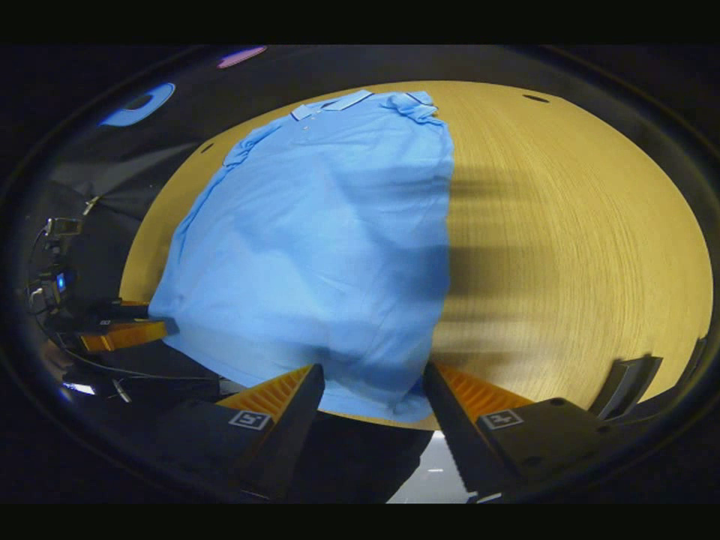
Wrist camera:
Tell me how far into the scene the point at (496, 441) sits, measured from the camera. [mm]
46mm
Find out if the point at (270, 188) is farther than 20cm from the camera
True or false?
true
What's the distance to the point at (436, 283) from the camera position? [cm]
15.7cm
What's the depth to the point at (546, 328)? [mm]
117mm
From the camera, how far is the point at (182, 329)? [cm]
22.7cm
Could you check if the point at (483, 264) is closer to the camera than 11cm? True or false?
false
